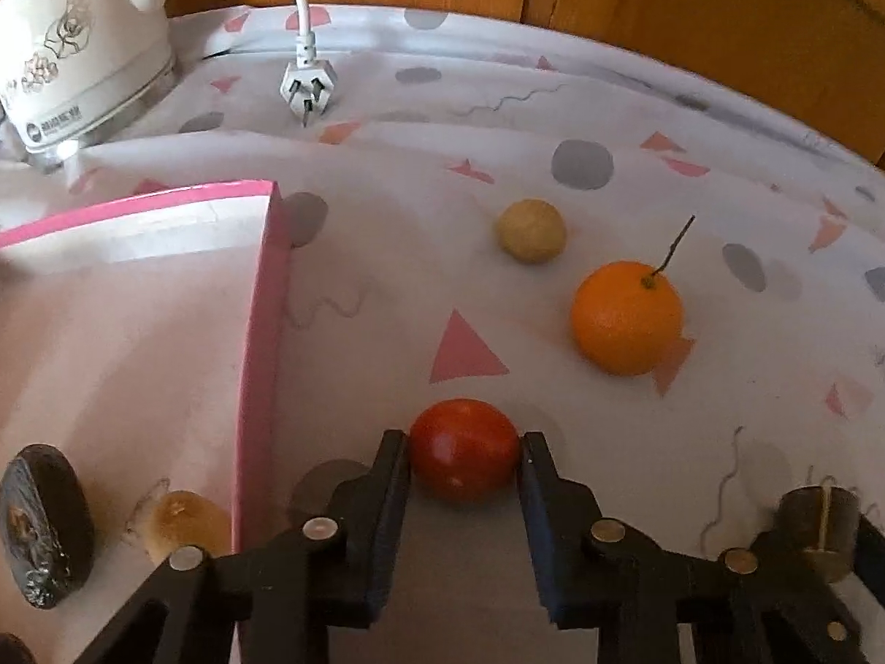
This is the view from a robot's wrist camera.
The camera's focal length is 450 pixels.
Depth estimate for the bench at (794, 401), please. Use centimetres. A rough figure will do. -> 16
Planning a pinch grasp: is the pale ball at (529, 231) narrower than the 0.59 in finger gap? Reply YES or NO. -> NO
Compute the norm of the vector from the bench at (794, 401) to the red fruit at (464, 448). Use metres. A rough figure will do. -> 0.15
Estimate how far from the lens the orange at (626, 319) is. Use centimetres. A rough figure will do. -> 14
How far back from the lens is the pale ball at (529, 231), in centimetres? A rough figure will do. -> 17
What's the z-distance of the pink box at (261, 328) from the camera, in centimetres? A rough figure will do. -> 12
